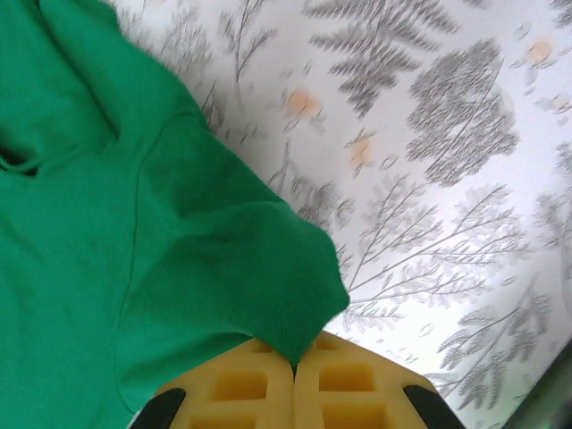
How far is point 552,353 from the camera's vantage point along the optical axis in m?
0.167

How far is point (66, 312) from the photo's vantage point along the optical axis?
0.219 m

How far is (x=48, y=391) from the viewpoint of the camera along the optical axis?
0.220m

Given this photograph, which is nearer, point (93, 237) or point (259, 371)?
point (259, 371)

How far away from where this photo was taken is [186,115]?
19.8 centimetres

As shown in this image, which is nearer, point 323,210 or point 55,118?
point 323,210

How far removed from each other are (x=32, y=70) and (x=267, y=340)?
0.239 m

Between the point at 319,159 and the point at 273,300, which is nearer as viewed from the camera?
the point at 273,300

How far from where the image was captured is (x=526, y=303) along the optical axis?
0.170 metres

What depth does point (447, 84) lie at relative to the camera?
180 millimetres

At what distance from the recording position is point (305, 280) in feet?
0.306

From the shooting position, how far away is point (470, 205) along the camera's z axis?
17.7 centimetres

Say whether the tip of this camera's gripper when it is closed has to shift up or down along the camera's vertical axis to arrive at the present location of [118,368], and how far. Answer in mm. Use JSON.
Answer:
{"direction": "down", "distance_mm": 58}

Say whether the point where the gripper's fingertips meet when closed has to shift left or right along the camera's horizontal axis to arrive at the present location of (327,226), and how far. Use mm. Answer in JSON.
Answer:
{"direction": "right", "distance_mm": 20}

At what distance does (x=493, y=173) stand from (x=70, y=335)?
26.4cm

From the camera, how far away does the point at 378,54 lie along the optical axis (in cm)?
18.8

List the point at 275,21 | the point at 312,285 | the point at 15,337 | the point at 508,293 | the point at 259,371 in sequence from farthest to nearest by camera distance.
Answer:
the point at 15,337, the point at 275,21, the point at 508,293, the point at 312,285, the point at 259,371

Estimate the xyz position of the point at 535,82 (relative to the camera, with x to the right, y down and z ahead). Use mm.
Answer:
(123, -65, 171)

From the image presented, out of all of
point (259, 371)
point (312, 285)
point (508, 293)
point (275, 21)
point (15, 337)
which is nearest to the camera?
point (259, 371)

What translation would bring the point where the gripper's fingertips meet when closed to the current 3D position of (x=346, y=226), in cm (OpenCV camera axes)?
(3.0, -2.9, 9.7)

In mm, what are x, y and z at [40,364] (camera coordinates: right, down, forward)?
(-159, 96, 221)

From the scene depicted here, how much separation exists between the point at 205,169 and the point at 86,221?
90 mm

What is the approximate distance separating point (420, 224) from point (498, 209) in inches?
1.50

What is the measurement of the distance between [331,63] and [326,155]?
5.1cm

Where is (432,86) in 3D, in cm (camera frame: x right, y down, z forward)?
(7.5, -6.7, 18.2)

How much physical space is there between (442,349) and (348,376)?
0.131 meters

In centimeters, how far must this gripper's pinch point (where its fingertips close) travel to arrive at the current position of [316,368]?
2.4
